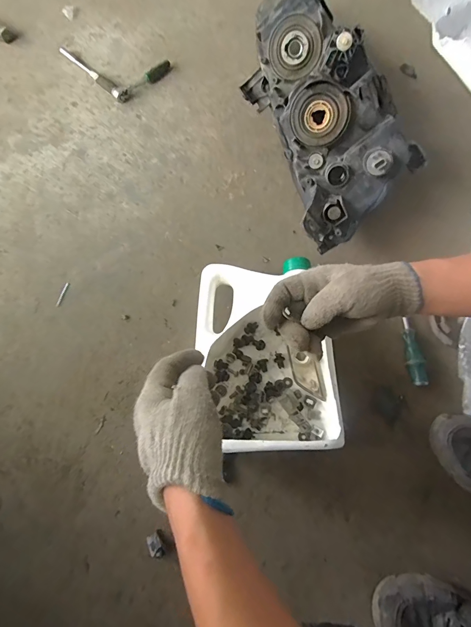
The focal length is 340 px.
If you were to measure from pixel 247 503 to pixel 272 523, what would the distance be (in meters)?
0.050

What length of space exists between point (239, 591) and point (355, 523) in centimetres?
39.6

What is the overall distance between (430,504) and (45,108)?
1.061m

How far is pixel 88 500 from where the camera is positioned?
1.758ft

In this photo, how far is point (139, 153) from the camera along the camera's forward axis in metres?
0.710

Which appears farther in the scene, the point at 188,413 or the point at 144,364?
the point at 144,364

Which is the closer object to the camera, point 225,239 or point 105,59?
point 225,239

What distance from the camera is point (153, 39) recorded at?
0.785 m

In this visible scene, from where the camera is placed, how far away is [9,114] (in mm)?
737

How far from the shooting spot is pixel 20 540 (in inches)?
20.58

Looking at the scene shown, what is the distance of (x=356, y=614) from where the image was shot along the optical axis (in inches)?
18.88

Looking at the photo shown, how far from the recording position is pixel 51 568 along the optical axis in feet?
1.682

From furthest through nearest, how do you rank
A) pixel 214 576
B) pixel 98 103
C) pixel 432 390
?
pixel 98 103, pixel 432 390, pixel 214 576

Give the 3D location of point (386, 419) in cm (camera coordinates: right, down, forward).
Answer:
(25.1, 17.5, 56.1)

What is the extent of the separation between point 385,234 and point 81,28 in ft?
2.768

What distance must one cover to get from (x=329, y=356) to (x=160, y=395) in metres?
0.304

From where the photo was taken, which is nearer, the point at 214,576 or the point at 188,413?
the point at 214,576

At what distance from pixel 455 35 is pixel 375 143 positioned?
1.615 feet

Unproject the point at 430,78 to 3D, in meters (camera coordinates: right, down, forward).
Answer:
(0.441, -0.531, 0.764)

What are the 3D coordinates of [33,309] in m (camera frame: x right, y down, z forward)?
(-0.370, -0.007, 0.620)

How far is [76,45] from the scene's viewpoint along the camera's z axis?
2.574 ft

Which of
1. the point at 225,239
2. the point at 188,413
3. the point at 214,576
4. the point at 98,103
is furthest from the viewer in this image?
the point at 98,103

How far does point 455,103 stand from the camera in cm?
73.5
